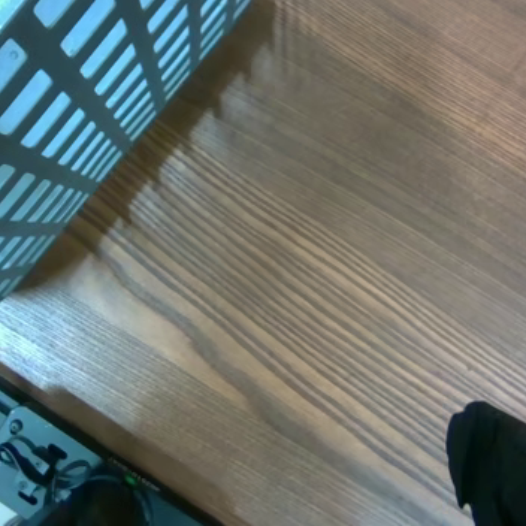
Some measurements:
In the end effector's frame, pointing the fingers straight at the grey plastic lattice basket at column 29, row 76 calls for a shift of 65 mm left and 56 mm up.
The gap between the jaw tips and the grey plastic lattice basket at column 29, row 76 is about 130 mm.
